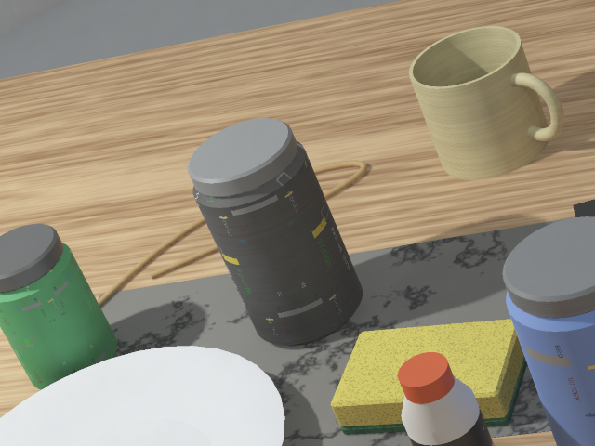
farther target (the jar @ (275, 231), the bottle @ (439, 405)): jar
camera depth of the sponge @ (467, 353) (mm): 1051
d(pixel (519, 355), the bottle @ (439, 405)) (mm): 131
